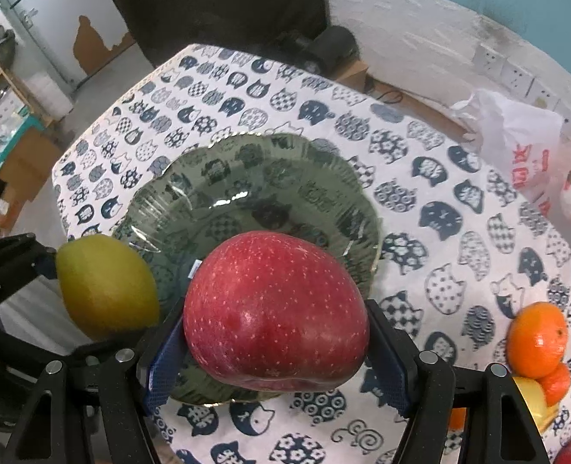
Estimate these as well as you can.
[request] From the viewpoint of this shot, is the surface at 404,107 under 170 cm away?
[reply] Yes
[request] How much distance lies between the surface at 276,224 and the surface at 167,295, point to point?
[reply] Approx. 12.9 cm
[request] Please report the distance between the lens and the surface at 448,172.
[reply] Approx. 22.4 cm
